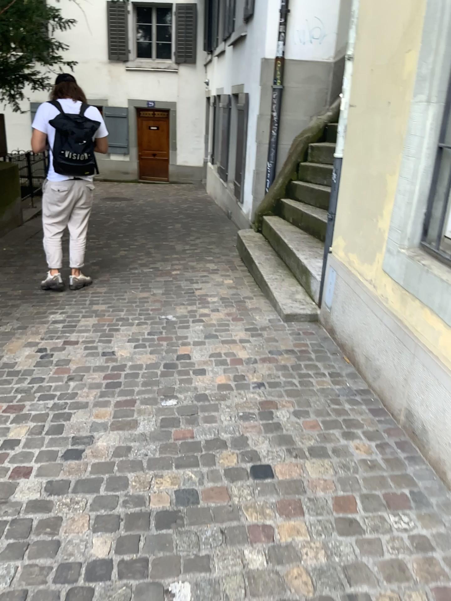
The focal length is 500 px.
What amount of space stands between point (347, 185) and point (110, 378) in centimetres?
186

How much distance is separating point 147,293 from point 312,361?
183 centimetres

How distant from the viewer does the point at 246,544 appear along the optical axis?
168cm

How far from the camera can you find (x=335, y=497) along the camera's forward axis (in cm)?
187

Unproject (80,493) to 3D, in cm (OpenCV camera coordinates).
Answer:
(-56, 77, 193)

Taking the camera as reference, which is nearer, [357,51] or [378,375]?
[378,375]

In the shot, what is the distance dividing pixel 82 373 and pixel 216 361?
78 cm

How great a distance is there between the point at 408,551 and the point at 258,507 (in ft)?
1.71

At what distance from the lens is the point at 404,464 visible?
6.77 ft

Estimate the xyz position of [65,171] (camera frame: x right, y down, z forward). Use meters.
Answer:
(-1.29, -1.00, 4.08)

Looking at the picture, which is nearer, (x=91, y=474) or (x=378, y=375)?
(x=91, y=474)

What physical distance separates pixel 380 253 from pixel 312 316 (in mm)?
1125

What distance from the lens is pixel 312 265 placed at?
13.6 feet

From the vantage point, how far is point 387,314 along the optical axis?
249 centimetres

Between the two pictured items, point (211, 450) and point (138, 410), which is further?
point (138, 410)

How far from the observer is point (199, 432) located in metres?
2.32

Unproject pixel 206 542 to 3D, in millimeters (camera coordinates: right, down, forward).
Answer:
(-60, 838, 1692)

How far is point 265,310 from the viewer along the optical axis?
3863 millimetres

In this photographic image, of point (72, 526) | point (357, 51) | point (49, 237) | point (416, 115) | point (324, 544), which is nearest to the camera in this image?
point (324, 544)

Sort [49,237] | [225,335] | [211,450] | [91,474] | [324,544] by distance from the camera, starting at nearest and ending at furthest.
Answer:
[324,544] < [91,474] < [211,450] < [225,335] < [49,237]

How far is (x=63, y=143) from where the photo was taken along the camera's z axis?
394 cm

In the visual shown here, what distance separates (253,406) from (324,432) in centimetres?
40

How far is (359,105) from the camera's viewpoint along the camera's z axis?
2984mm
